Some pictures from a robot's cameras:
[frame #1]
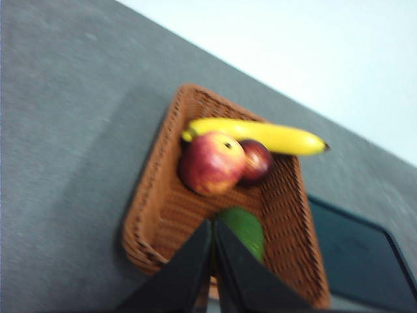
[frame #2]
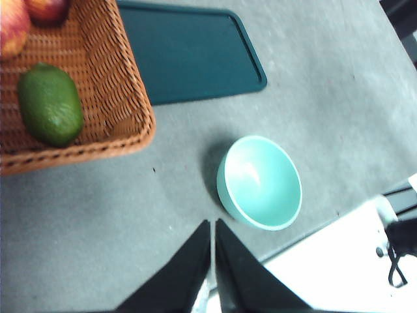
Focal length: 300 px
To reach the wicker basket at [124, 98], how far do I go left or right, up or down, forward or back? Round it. Left by 10 centimetres, up by 2 centimetres, forward by 22 centimetres
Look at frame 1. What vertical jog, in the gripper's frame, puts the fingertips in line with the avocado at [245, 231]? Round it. Down by 9 centimetres
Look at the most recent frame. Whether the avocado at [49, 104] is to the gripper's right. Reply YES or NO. NO
